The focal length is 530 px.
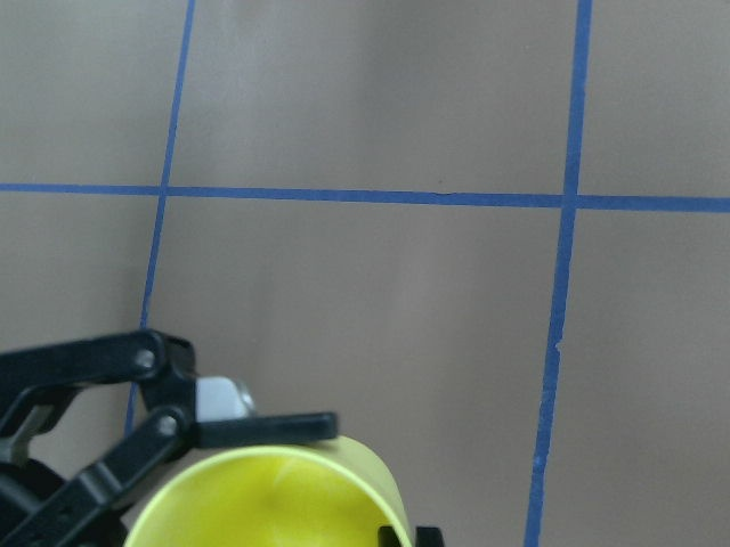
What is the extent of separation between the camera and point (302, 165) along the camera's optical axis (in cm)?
47.8

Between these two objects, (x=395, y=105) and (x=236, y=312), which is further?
(x=236, y=312)

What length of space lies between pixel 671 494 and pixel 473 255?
7.96 inches

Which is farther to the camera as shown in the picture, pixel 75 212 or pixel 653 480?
pixel 75 212

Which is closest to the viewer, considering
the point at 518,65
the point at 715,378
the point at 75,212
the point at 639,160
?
the point at 715,378

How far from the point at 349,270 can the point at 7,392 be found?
300mm

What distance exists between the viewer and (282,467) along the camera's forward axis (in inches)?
8.10

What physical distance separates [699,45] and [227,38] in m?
0.416

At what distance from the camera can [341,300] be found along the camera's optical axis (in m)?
0.447

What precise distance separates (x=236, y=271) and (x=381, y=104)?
203 mm

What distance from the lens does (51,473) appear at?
0.572 feet

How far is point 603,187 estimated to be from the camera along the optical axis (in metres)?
0.369

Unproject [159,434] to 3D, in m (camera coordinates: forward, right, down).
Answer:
(0.161, -0.063, 0.050)

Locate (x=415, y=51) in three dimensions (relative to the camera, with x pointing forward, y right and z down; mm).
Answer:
(442, 42, -185)

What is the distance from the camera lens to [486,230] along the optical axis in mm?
401

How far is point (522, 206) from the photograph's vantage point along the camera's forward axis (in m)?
0.392

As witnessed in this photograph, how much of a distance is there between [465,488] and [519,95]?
29.8 cm

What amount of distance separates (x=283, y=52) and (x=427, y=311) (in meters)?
0.285

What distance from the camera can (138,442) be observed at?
16.1cm

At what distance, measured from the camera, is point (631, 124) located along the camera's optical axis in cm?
36.6

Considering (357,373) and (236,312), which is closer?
(357,373)

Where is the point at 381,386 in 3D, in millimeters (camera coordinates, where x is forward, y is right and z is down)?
(424, 13, 93)

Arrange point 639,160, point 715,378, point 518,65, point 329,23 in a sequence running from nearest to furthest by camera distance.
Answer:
point 715,378, point 639,160, point 518,65, point 329,23
